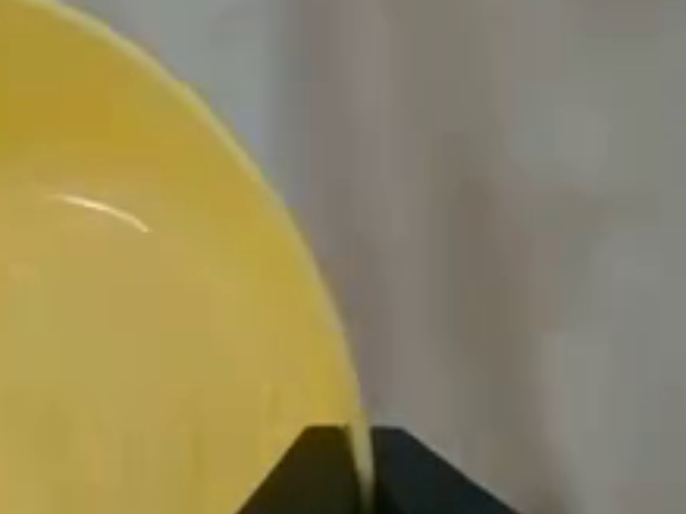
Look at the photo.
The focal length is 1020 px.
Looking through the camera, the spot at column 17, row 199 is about 14 cm away.
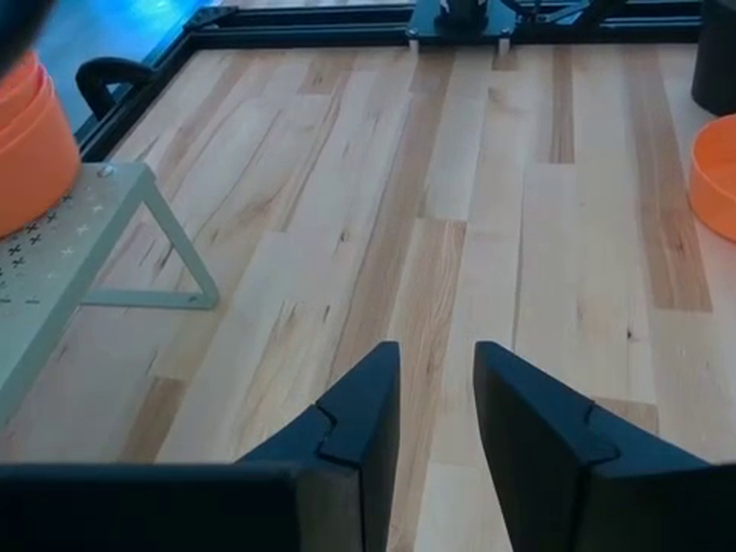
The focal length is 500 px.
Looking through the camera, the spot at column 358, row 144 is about 51 cm away.
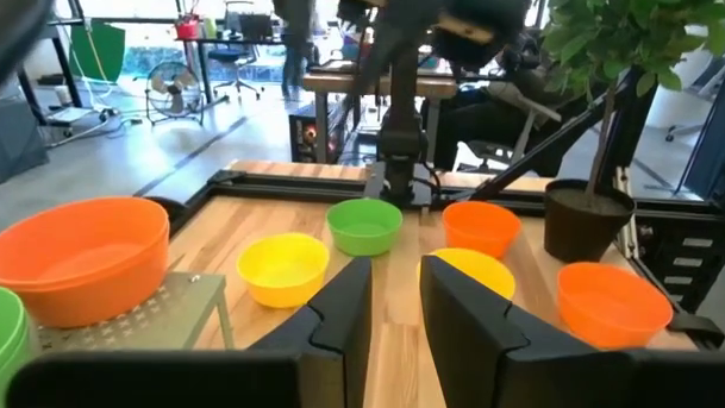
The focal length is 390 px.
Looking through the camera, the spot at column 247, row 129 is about 413 cm away.
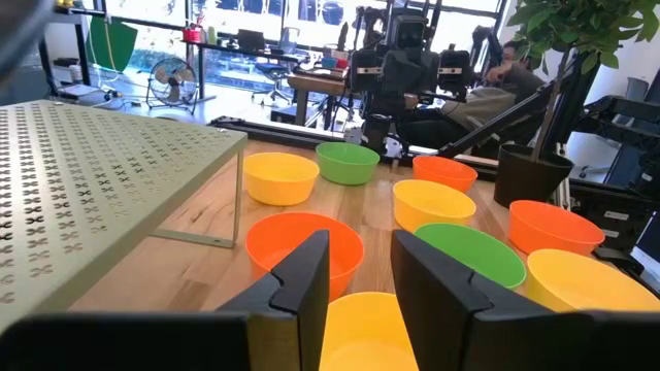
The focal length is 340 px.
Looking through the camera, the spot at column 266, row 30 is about 421 cm away.
